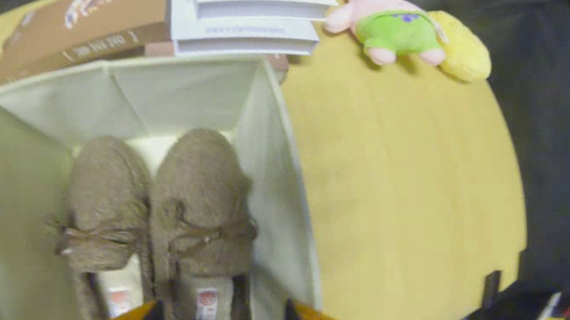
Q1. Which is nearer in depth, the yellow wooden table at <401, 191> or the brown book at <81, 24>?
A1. brown book

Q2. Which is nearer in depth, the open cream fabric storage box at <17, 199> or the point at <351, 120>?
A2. open cream fabric storage box at <17, 199>

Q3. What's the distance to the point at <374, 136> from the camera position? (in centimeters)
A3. 38.9

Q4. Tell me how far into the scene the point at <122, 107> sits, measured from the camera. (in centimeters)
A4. 19.3

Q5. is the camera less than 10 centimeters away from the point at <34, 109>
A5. no

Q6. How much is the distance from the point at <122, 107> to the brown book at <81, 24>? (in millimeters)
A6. 213

